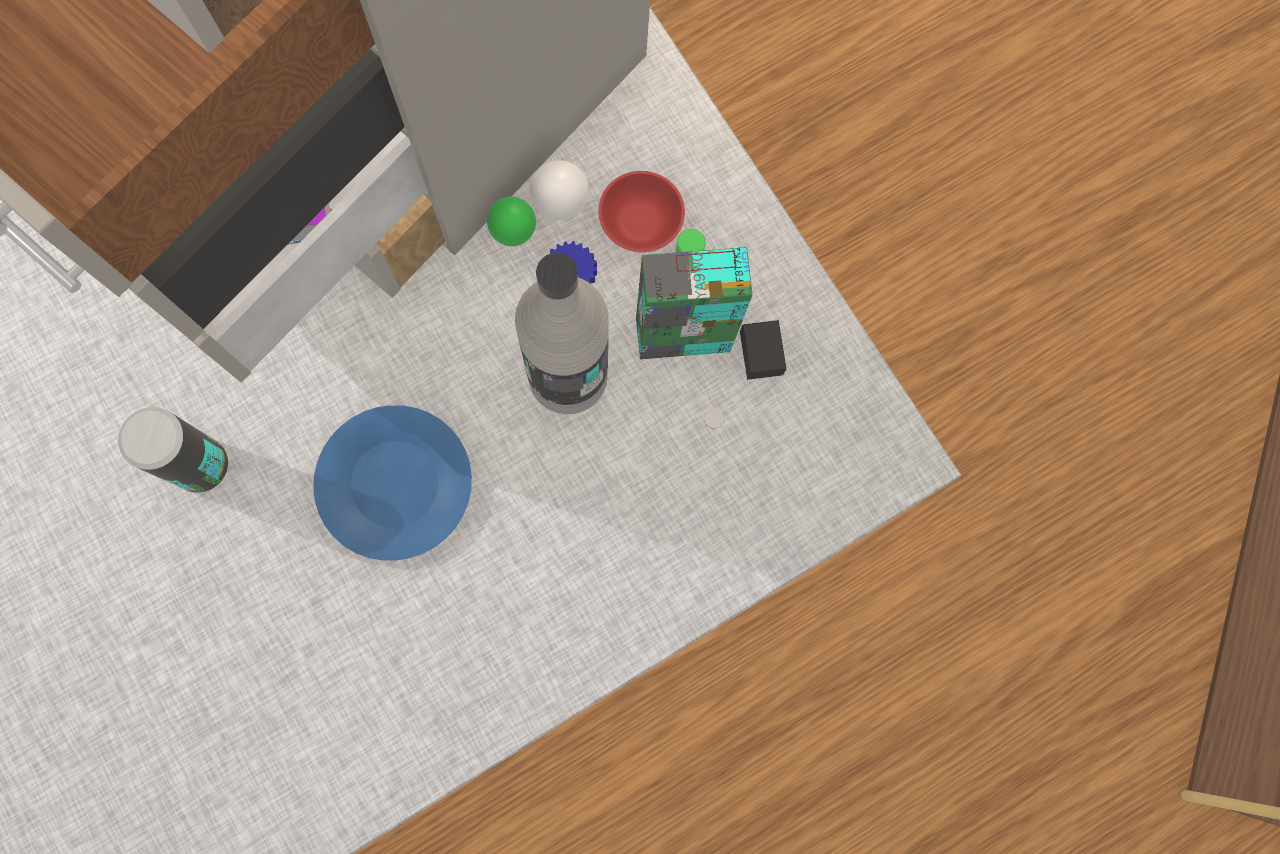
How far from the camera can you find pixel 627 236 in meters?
1.188

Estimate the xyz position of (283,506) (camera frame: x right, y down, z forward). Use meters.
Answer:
(-0.332, 0.074, 1.128)

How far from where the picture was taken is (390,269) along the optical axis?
1.108m

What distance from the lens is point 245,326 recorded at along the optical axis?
950 millimetres

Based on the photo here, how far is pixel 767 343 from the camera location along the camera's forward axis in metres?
1.148

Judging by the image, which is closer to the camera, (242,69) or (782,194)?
(242,69)

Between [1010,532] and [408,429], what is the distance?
118.3cm

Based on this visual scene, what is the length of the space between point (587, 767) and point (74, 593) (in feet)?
3.150

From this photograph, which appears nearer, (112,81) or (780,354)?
(112,81)

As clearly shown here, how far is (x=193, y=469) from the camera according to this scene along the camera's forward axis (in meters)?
1.054

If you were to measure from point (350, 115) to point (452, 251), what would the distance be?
1.069 feet

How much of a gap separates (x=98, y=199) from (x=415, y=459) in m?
0.488

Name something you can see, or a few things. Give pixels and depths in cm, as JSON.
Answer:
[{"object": "can", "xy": [172, 450], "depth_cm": 100.1}, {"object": "ball", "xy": [511, 221], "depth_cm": 114.4}]

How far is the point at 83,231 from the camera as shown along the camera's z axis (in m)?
0.694

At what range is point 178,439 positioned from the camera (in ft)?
3.295

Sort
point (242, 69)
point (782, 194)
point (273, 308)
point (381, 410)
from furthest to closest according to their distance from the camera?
point (782, 194), point (381, 410), point (273, 308), point (242, 69)

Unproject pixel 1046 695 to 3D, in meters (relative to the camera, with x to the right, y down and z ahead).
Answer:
(0.645, 0.426, 1.919)

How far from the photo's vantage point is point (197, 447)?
104.4 centimetres
